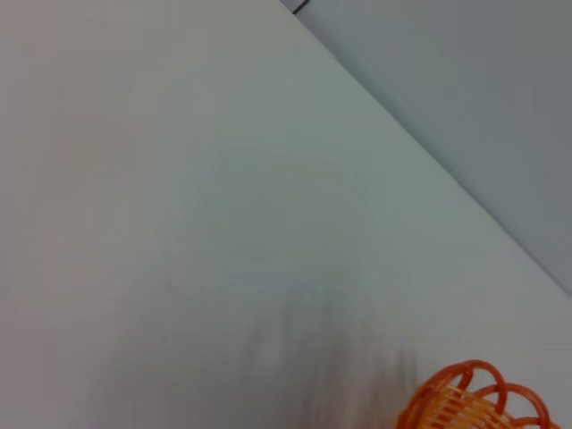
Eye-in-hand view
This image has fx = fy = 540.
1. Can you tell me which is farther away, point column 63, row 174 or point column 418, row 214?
point column 418, row 214
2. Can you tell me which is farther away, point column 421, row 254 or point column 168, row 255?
point column 421, row 254
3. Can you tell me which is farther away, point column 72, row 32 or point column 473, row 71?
point column 473, row 71
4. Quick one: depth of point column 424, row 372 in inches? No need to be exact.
11
